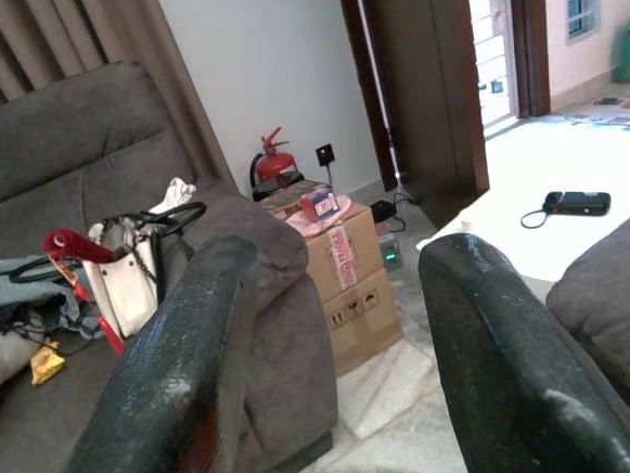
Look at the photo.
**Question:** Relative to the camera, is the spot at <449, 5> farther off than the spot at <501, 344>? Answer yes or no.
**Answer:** Yes.

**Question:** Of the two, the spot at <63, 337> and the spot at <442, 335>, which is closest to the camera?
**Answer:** The spot at <442, 335>.

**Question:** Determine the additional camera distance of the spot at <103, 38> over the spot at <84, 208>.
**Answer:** 0.215m.

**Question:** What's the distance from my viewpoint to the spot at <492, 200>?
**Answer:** 1.071m.

